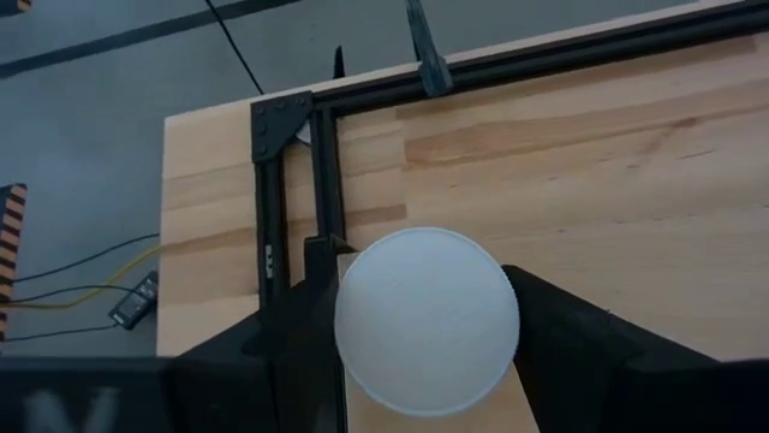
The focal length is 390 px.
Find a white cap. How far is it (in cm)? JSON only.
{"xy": [425, 320], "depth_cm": 9.3}
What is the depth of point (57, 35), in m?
1.717
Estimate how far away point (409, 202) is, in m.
0.336
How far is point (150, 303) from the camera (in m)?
1.244
